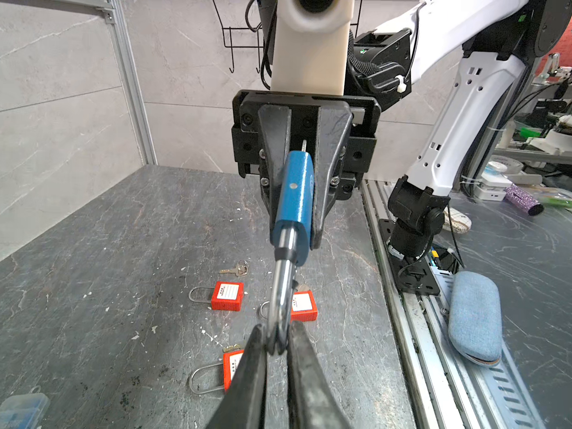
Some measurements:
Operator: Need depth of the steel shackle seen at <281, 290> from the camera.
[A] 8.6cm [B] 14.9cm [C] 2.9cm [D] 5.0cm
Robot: [A] 8.6cm
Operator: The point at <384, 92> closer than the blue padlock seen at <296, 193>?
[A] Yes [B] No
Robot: [B] No
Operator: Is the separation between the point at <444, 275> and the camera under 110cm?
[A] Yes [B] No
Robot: [A] Yes
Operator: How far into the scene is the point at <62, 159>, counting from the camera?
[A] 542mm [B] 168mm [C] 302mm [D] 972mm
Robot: [A] 542mm
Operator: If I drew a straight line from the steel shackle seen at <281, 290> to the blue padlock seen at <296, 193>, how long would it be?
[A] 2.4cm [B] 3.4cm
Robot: [B] 3.4cm
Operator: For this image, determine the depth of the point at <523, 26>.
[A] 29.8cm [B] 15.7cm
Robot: [A] 29.8cm
